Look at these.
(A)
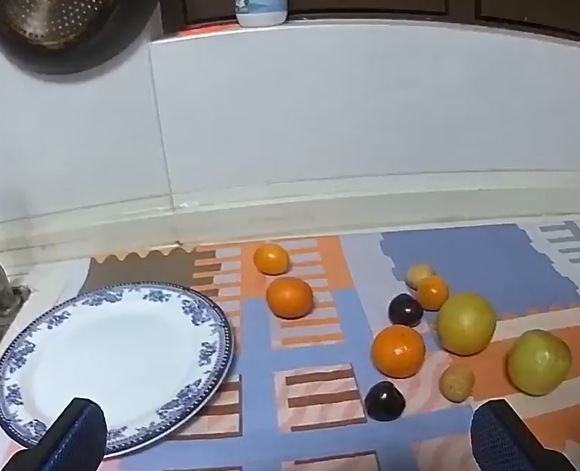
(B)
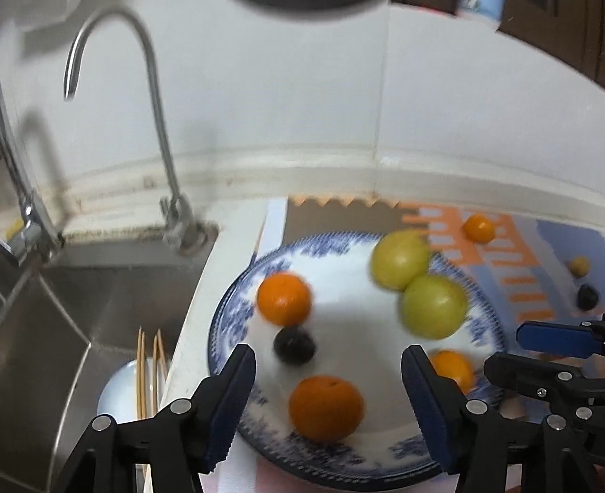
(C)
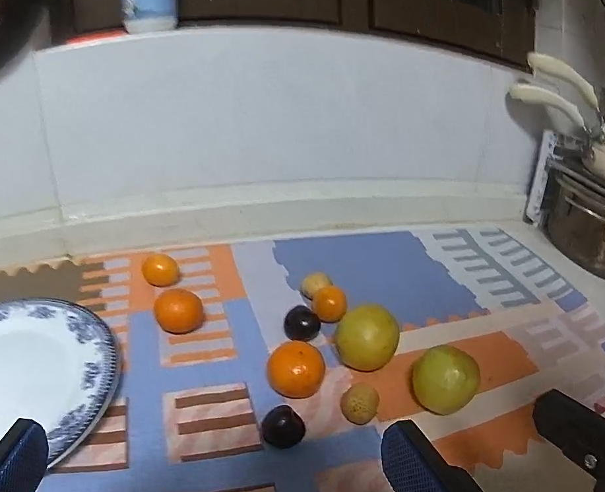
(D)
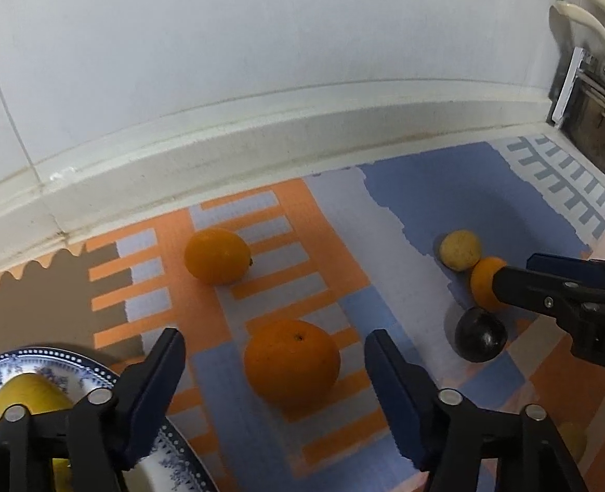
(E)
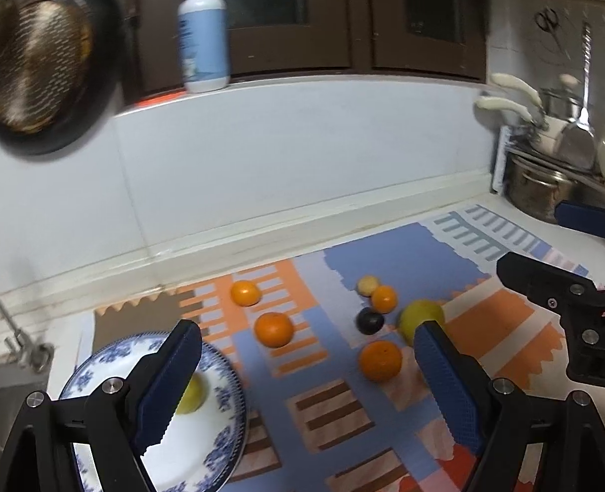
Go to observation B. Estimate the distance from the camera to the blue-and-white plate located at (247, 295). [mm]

224 millimeters.

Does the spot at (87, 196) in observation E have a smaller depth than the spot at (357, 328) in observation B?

No.

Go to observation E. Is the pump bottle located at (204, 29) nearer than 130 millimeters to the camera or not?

No.

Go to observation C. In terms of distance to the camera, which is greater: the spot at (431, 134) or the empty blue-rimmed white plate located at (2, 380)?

The spot at (431, 134).

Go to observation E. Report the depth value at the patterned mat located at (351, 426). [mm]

229 millimeters.

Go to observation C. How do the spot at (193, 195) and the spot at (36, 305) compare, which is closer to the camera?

The spot at (36, 305).

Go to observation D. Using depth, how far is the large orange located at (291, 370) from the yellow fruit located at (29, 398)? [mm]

114 millimeters.

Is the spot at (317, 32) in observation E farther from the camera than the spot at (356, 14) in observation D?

Yes.

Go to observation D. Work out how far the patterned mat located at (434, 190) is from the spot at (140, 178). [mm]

232 millimeters.

